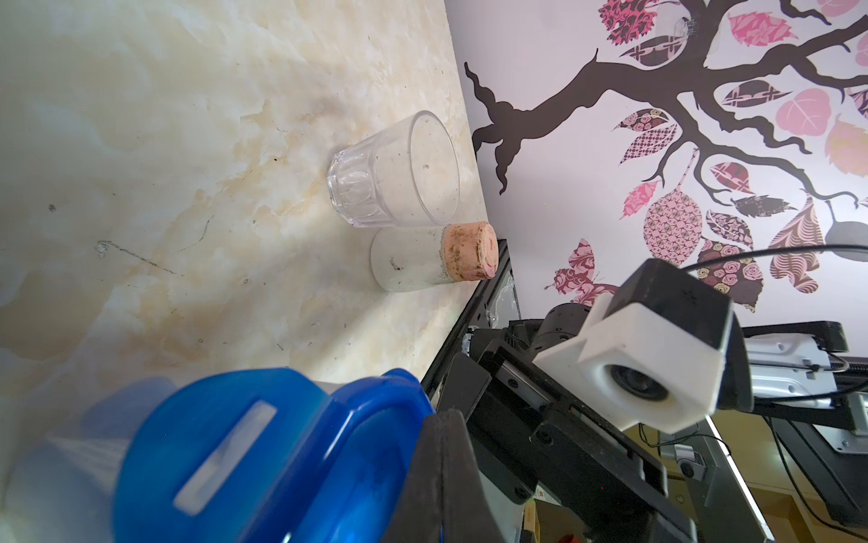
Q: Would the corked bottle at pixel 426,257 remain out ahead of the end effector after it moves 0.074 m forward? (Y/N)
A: Y
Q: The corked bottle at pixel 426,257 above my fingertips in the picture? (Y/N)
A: Y.
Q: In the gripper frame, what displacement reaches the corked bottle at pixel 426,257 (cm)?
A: The hand-frame displacement from the fingertips to the corked bottle at pixel 426,257 is 1.0 cm to the left, 3.2 cm down and 18.1 cm forward.
